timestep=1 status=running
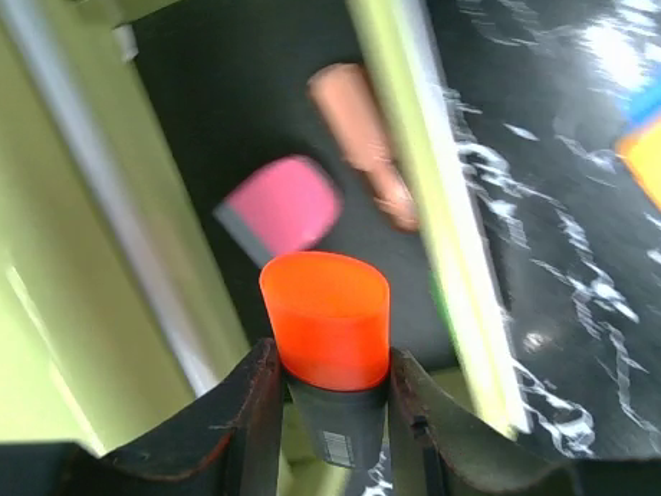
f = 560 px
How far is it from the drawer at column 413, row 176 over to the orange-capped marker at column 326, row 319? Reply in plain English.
About 5.0 inches.
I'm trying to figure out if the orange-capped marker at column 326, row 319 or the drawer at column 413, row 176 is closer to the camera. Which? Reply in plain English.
The closer one is the orange-capped marker.
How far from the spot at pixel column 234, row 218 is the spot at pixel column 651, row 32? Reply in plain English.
Close to 8.3 inches.
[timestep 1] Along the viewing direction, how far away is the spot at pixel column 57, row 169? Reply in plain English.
Roughly 6.8 inches.
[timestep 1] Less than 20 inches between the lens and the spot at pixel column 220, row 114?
yes
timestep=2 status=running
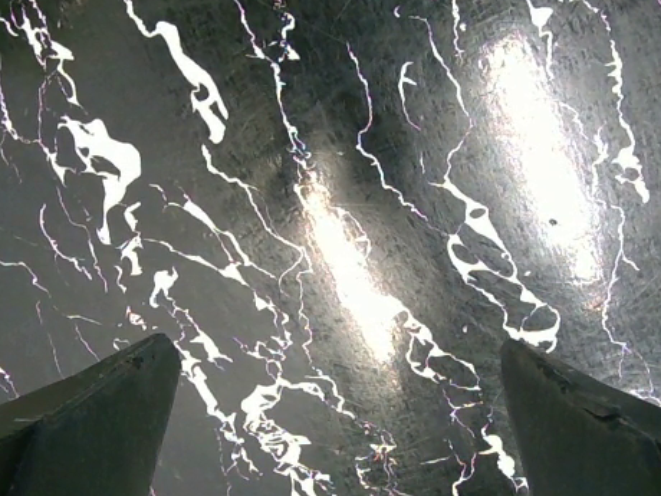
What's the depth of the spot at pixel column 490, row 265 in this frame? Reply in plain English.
10.1 inches, roughly.
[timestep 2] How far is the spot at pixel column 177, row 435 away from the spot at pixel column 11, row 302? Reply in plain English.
Around 4.3 inches.
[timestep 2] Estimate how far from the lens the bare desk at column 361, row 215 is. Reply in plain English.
The bare desk at column 361, row 215 sits about 10.0 inches away.
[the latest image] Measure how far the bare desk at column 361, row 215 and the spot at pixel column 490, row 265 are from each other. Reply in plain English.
Looks like 2.5 inches.
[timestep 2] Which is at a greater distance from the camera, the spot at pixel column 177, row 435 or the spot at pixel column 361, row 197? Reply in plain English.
Looks like the spot at pixel column 177, row 435.
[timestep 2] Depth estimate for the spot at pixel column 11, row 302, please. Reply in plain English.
Looks like 11.1 inches.
